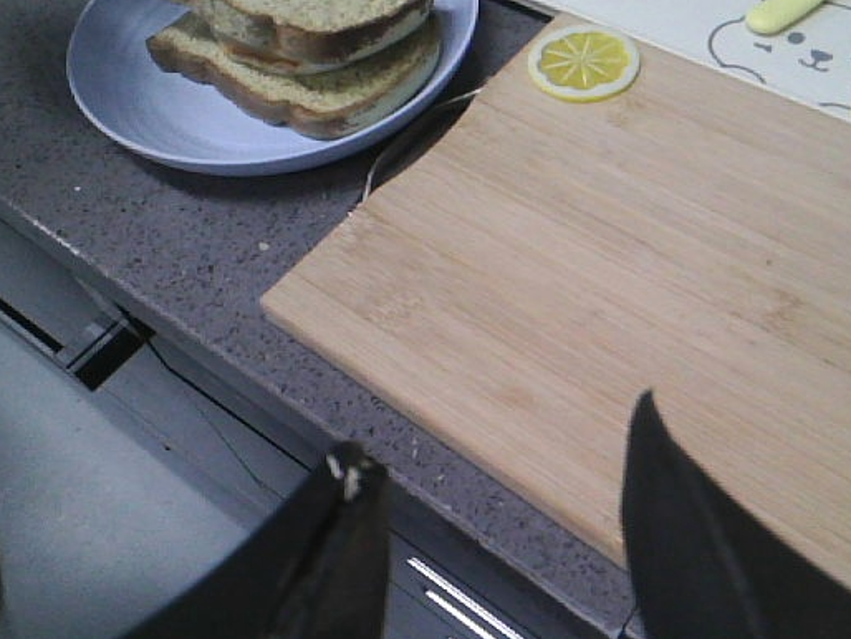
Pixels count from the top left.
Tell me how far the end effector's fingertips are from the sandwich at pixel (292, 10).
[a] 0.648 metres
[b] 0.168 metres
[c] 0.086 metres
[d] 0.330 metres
[d] 0.330 metres
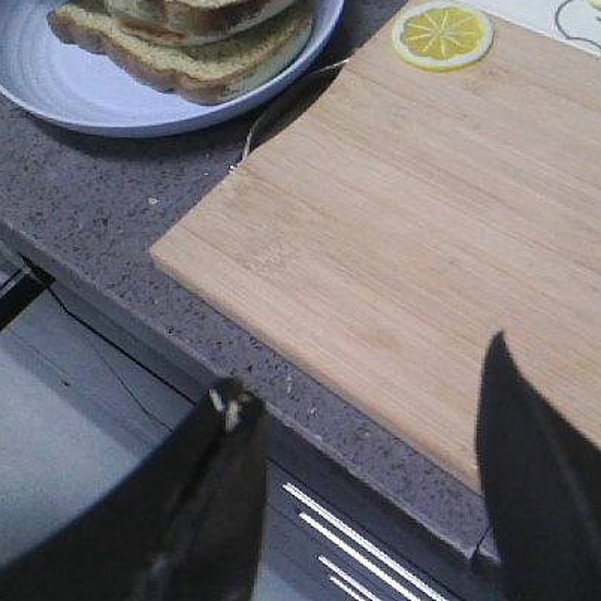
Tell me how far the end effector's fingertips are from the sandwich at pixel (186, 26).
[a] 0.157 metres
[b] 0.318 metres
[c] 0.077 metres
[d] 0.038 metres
[b] 0.318 metres
